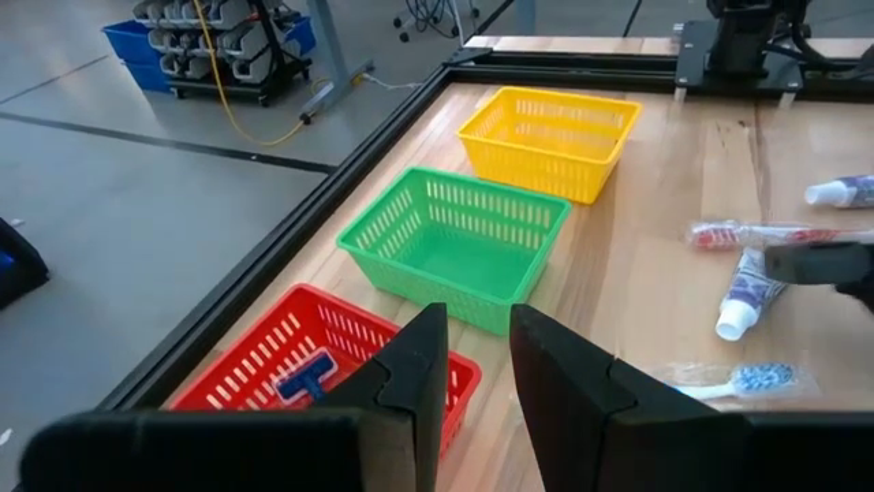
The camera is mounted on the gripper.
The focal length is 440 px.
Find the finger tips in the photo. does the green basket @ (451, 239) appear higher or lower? The green basket @ (451, 239) is higher in the photo.
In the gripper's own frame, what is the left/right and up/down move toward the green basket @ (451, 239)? In the end effector's frame, pointing the fingers straight at the green basket @ (451, 239) calls for a shift of 0.1 centimeters to the left and 7.5 centimeters down.
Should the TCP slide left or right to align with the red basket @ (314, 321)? To line up with the red basket @ (314, 321), the gripper must shift left.
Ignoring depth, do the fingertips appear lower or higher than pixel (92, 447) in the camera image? In the camera image, the fingertips appear higher than pixel (92, 447).
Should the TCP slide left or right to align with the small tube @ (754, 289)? To line up with the small tube @ (754, 289), the gripper must shift right.
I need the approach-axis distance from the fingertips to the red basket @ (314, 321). In the gripper's forward direction, the gap from the tips to the red basket @ (314, 321) measures 18.6 centimeters.
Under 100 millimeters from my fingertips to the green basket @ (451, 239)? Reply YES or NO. NO.
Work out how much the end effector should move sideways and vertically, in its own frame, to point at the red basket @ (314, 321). To center the red basket @ (314, 321) on the tool axis, the gripper moves 10.2 centimeters to the left and 10.3 centimeters down.
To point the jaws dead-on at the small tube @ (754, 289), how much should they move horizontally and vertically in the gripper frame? In the gripper frame, pointing the fingers straight at the small tube @ (754, 289) calls for a shift of 20.6 centimeters to the right and 7.4 centimeters down.
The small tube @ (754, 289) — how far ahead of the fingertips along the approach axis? In the pointing direction, the distance still to close between the jaws and the small tube @ (754, 289) is 18.0 centimeters.
